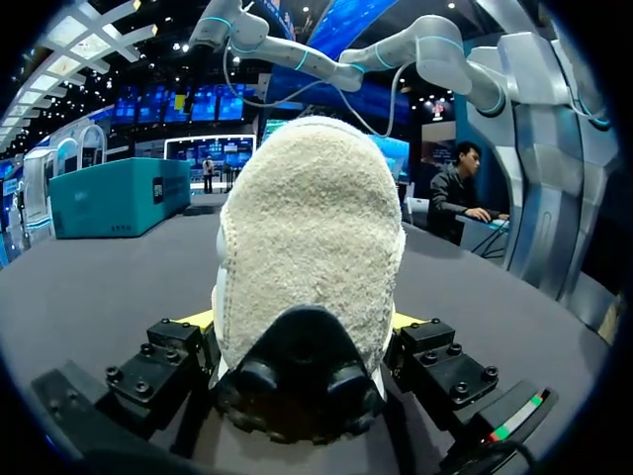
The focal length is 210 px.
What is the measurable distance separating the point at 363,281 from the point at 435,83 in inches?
20.76

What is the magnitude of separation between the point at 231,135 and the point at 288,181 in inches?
220.87

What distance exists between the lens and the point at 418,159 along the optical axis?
12.850 feet

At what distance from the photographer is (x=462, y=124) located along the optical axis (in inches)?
64.27

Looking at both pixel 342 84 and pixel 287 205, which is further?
pixel 342 84

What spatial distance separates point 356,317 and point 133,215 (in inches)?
15.12

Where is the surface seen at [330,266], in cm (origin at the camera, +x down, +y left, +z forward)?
(0.9, -0.6, 6.2)

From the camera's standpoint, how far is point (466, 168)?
1.030 metres

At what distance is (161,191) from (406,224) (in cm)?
59.8

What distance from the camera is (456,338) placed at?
121mm

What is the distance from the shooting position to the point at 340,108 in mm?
2210

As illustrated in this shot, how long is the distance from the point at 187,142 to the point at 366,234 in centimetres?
577.7

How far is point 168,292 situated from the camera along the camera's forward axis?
16.0cm

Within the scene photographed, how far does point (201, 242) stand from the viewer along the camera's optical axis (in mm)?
287

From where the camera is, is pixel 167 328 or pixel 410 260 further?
pixel 410 260

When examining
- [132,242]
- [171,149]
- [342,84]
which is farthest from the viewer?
[171,149]

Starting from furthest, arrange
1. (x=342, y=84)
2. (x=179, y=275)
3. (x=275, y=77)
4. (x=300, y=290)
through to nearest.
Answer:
(x=275, y=77) → (x=342, y=84) → (x=179, y=275) → (x=300, y=290)

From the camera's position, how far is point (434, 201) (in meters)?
1.198

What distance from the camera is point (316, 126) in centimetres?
6.4

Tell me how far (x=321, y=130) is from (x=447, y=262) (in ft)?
0.986

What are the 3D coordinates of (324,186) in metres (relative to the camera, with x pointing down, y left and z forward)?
(-0.015, -0.005, 0.063)

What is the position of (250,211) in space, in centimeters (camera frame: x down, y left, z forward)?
(-0.8, 1.9, 6.4)

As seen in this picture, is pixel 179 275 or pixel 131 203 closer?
pixel 179 275
